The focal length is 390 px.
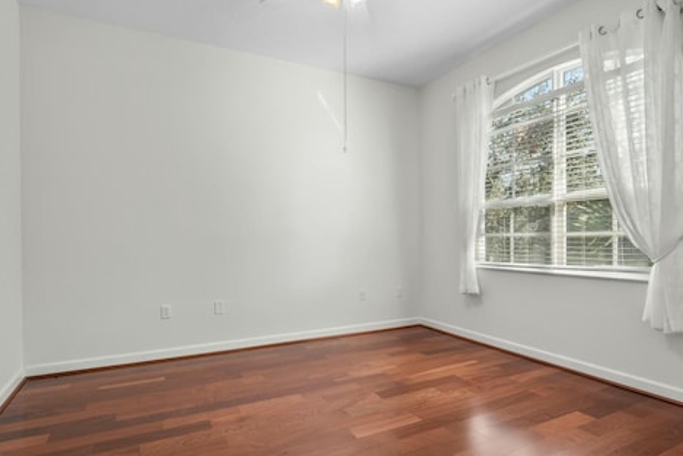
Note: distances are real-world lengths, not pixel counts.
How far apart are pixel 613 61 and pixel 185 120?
337 centimetres

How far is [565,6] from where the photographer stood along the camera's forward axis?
10.1 ft

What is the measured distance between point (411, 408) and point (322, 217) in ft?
7.47

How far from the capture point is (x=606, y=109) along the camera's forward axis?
8.74ft

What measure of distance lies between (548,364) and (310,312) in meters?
2.22

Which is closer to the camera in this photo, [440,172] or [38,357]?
[38,357]

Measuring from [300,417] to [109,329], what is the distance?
6.35 feet

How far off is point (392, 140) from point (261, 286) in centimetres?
227

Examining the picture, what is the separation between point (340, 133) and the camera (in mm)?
4279

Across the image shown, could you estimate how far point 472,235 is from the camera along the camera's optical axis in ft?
12.6

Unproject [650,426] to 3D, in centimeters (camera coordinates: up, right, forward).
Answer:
(-109, 169, 206)

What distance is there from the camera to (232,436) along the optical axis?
2.02 metres

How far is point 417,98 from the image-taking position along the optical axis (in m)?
4.78

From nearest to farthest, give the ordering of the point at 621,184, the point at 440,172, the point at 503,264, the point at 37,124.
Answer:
the point at 621,184
the point at 37,124
the point at 503,264
the point at 440,172

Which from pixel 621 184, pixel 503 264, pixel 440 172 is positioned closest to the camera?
pixel 621 184

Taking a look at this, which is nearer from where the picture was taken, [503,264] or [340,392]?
[340,392]

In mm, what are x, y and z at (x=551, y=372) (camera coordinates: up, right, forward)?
(-1126, 1632, 2957)

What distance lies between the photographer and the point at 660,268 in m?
2.36

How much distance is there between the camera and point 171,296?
341 centimetres

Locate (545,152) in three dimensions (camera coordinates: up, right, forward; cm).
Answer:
(63, 171, 325)

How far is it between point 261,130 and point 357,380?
250 cm

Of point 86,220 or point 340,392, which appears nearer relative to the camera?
point 340,392

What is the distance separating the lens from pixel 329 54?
387 centimetres
